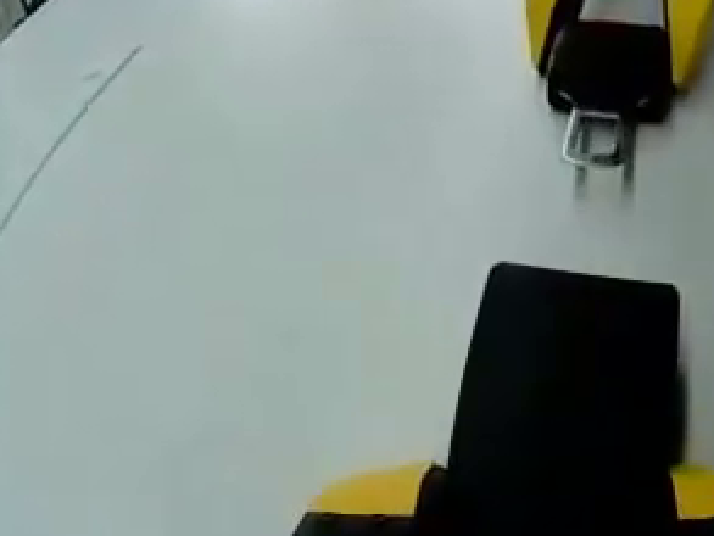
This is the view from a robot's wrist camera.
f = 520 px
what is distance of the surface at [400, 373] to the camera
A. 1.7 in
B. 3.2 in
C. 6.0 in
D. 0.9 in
C

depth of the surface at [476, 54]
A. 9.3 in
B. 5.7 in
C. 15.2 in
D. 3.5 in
A

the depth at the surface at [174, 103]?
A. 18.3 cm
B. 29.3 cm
B

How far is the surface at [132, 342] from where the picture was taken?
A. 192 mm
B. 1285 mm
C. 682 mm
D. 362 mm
A

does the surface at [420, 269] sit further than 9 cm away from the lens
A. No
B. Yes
B

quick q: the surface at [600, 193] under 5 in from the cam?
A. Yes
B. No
B

